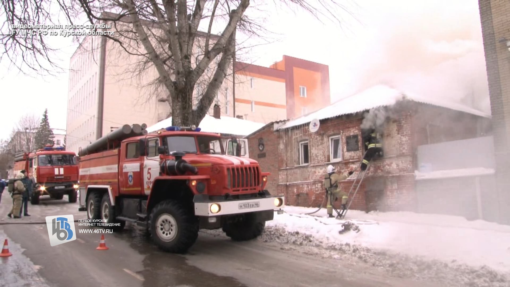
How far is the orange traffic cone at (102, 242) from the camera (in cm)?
776.2
